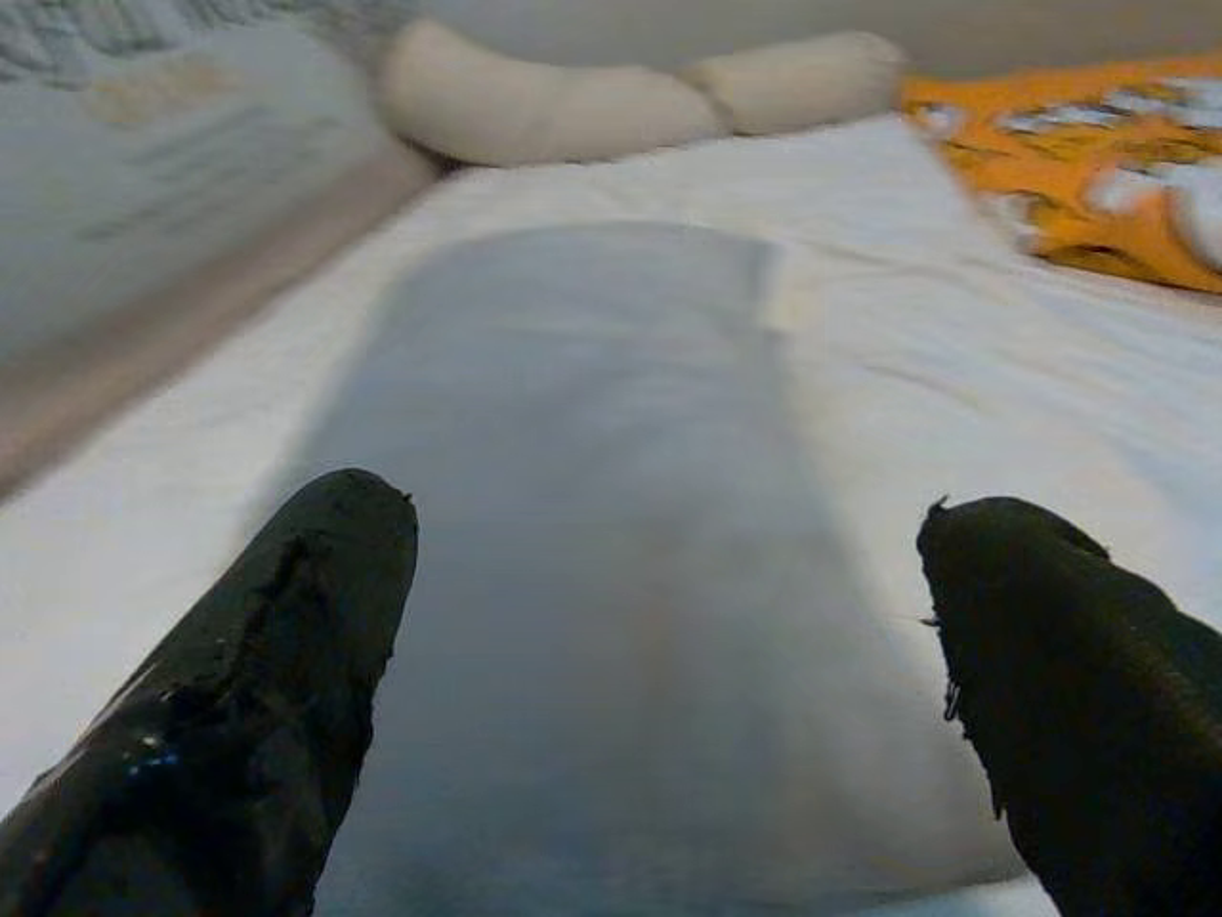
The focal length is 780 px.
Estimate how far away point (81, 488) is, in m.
0.542
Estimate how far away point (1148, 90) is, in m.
0.873
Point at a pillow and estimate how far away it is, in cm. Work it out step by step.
Position in the image: (829, 77)
Opposite edges: (714, 101), (904, 65)
Span in pixels = √((904 − 714)² + (101 − 65)²) = 193 px
Actual span ≈ 25.7 cm
Depth = focal length × actual span / span in pixels = 780 × 25.7 / 193 = 103.9 cm
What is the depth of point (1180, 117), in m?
0.791
